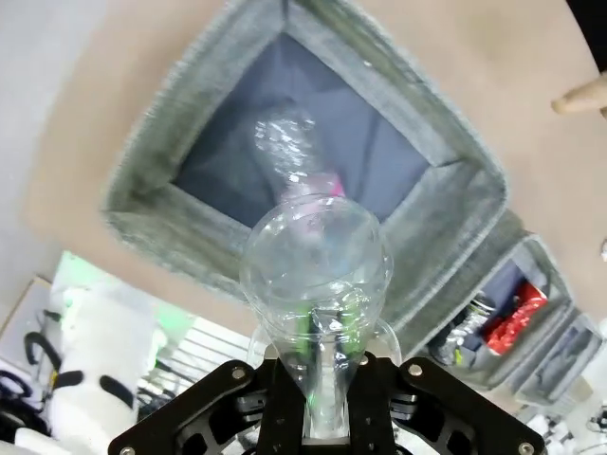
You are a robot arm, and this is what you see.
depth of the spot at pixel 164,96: 7 in
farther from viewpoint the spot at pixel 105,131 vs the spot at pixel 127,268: the spot at pixel 127,268
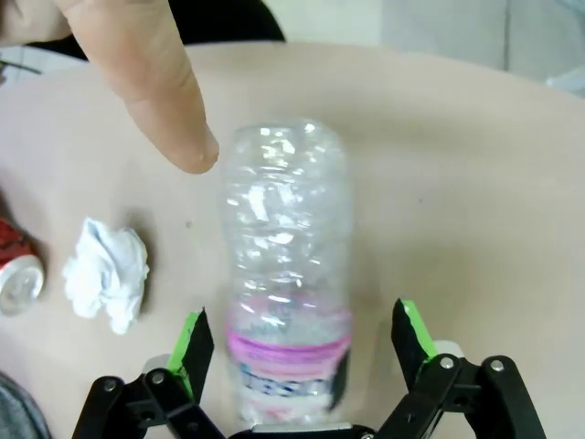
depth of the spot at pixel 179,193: 7 in
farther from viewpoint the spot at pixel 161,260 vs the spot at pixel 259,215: the spot at pixel 161,260
